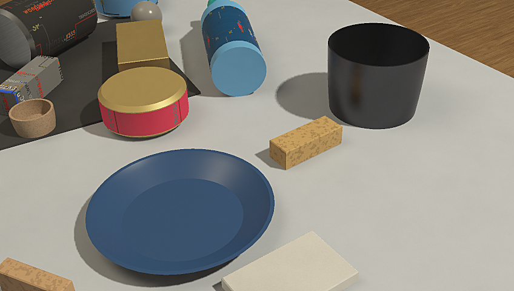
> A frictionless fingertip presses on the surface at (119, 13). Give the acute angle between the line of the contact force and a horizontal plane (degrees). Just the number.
1
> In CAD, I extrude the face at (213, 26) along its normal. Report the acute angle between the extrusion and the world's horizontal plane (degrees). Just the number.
52
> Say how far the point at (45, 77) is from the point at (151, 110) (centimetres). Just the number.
15.6
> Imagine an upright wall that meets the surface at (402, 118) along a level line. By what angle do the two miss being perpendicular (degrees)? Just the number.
84
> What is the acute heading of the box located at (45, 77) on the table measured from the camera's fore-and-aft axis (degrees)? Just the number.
17
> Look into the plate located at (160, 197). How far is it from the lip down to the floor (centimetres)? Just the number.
1.4
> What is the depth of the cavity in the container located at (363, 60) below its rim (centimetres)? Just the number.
6.0
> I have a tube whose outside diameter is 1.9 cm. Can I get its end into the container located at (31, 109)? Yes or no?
Yes.
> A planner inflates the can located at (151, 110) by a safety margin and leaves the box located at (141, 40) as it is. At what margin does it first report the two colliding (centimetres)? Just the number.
2.1
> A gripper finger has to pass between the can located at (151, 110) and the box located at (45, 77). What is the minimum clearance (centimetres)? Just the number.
7.9
